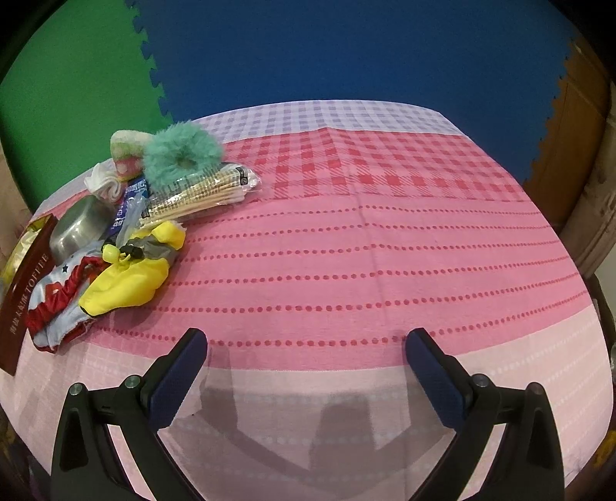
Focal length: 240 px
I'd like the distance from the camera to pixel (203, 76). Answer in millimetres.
330 mm
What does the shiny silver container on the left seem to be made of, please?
It seems to be made of metal.
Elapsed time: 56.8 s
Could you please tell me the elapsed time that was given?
56.8 seconds
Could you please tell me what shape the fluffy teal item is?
It is shaped like a ring.
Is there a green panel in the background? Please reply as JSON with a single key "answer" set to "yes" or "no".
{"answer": "yes"}
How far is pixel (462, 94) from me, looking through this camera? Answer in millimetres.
348 mm
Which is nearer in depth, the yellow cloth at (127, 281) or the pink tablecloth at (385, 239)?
The yellow cloth
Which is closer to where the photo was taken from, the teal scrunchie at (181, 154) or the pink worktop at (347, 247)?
The pink worktop
